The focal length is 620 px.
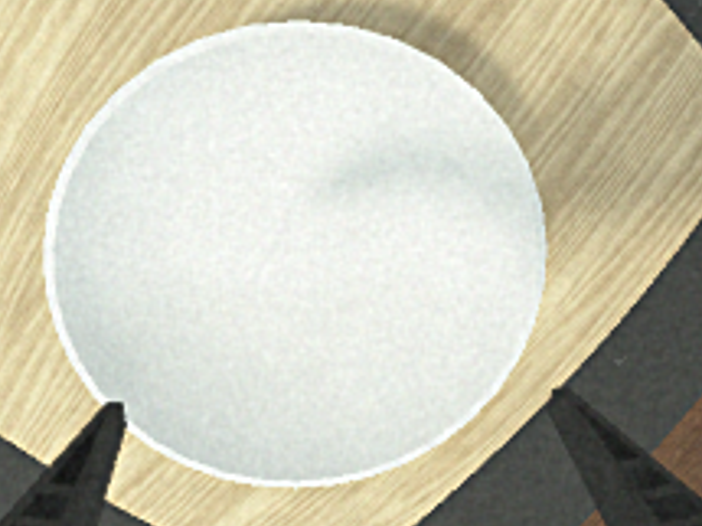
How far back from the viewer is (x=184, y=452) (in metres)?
0.19

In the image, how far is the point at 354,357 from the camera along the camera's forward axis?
8.78 inches

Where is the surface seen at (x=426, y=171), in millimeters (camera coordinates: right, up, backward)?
(25, 29, -197)

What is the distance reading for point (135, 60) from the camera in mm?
184

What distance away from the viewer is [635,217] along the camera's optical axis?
22.7 centimetres

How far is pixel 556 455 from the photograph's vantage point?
27.0 cm

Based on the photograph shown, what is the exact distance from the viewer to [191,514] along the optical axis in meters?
0.26

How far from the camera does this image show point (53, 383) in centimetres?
22.7

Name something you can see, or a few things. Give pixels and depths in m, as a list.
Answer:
- bowl [295, 253]: 0.212 m

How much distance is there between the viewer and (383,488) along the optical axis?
0.26m
